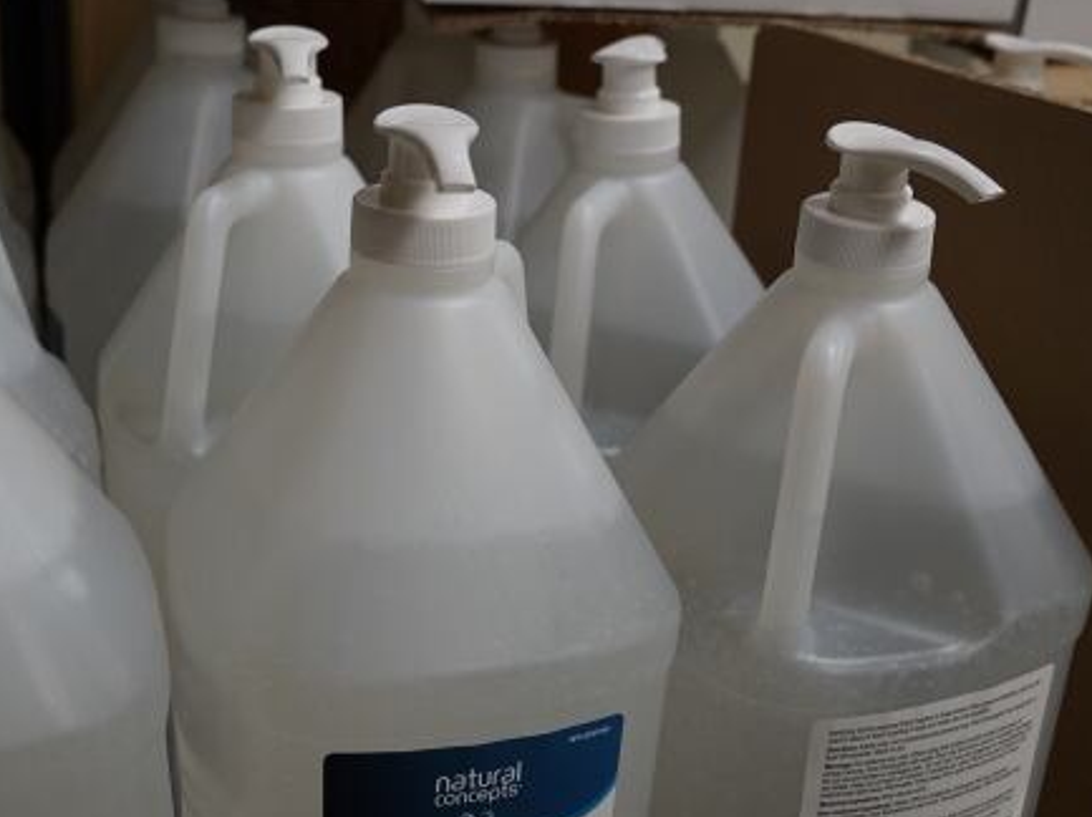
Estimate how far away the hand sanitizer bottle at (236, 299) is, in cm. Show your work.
Opposite edges: (325, 34), (111, 500)
Physical size: about 26.4 cm
Size in pixels = sqrt((325 - 111)^2 + (500 - 34)^2) = 513 px
Focal length: about 1480 px
Distance = focal length * physical size / size in pixels = 1480 * 26.4 / 513 = 76.2 cm
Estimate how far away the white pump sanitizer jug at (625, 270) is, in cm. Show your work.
Opposite edges: (651, 36), (609, 454)
Physical size: about 24.2 cm
Size in pixels = sqrt((651 - 609)^2 + (454 - 36)^2) = 420 px
Distance = focal length * physical size / size in pixels = 1480 * 24.2 / 420 = 85.3 cm
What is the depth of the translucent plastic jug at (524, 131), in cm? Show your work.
Opposite edges: (496, 26), (539, 206)
Physical size: about 12.5 cm
Size in pixels = sqrt((539 - 496)^2 + (206 - 26)^2) = 185 px
Distance = focal length * physical size / size in pixels = 1480 * 12.5 / 185 = 100.0 cm
